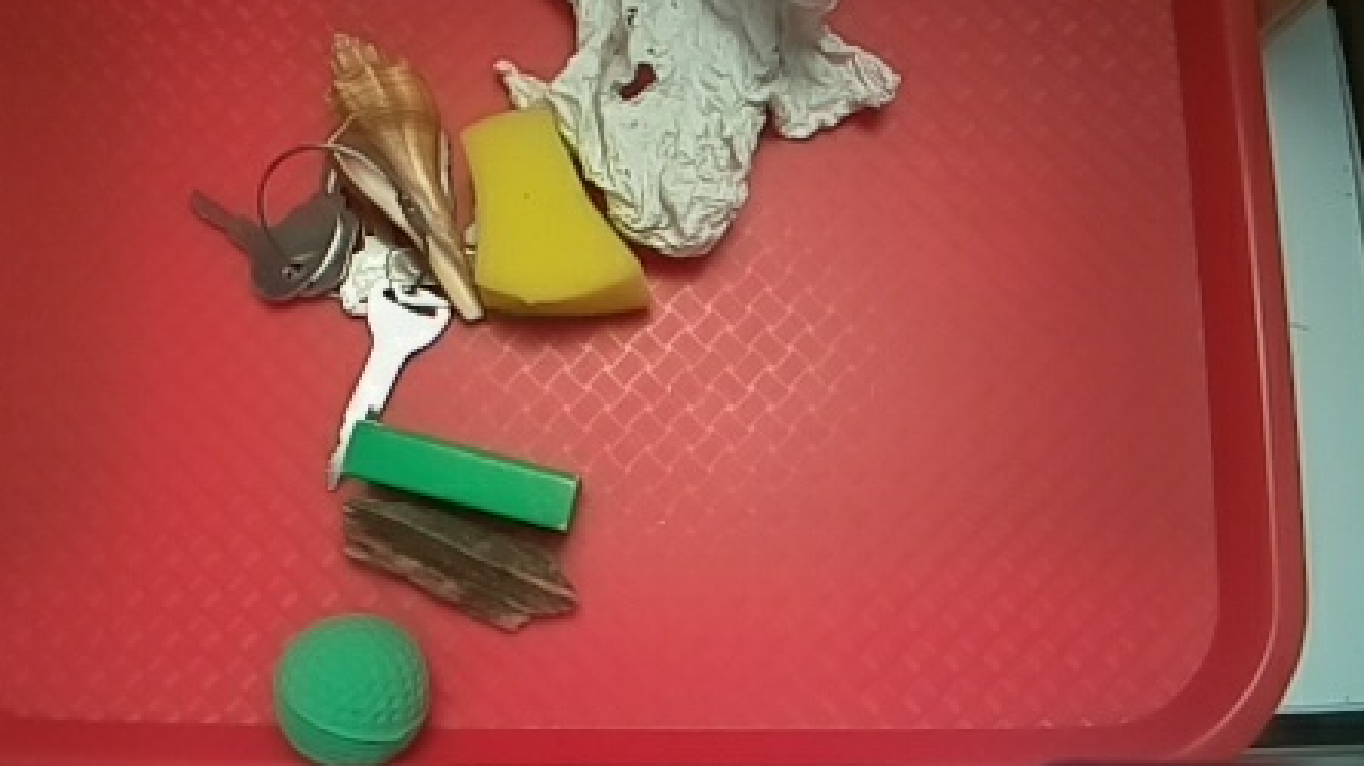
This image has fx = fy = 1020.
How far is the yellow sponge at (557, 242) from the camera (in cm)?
31.7
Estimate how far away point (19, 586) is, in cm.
31.2
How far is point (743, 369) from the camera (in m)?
0.31
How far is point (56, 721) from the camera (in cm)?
30.7
